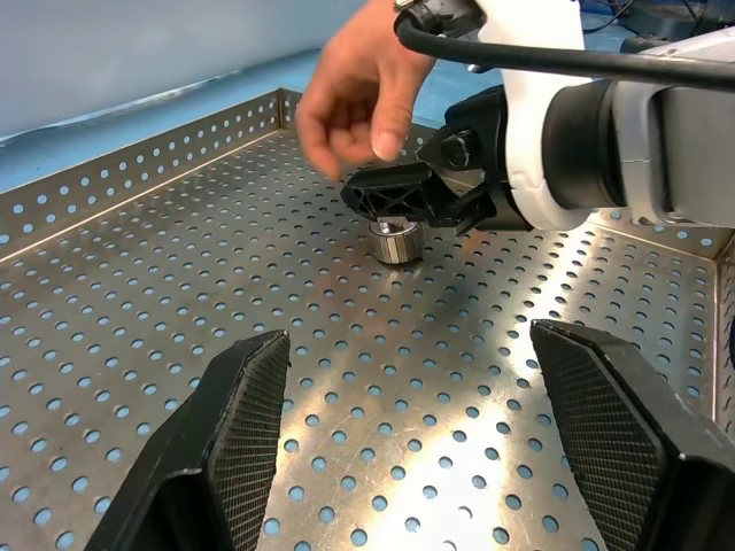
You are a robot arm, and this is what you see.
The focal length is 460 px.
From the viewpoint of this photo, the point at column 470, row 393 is 219 millimetres away.
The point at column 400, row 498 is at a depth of 180 millimetres.
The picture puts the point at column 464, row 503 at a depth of 179 millimetres.
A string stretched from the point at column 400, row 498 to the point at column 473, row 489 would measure 30 millimetres.
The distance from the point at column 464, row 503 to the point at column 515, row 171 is 134 millimetres.
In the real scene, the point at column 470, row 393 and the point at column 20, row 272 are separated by 284 millimetres, point to point.
